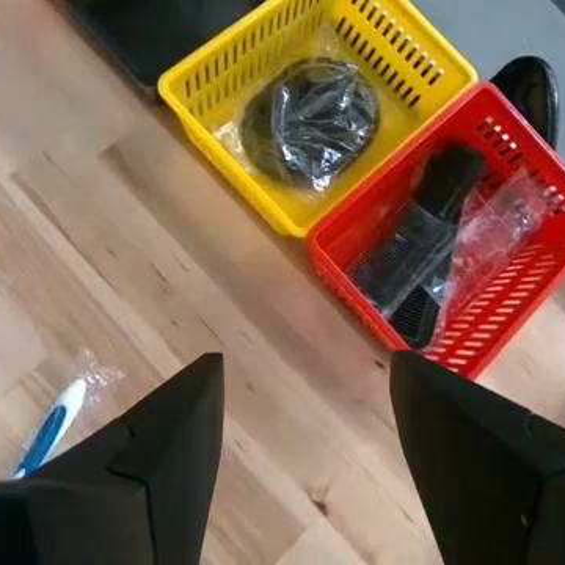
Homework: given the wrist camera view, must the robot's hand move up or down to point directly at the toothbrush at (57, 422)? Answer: Down
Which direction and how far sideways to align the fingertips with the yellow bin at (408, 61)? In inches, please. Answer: Right 3.0 inches
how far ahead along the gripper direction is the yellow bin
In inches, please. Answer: Approximately 9.8 inches
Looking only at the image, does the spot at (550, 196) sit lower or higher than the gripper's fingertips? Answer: Higher
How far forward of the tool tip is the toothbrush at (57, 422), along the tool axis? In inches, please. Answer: Approximately 5.1 inches
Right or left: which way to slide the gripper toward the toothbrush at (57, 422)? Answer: Left
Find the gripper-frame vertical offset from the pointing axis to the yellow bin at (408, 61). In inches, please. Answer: Up 2.9 inches
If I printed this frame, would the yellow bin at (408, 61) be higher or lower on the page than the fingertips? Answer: Higher
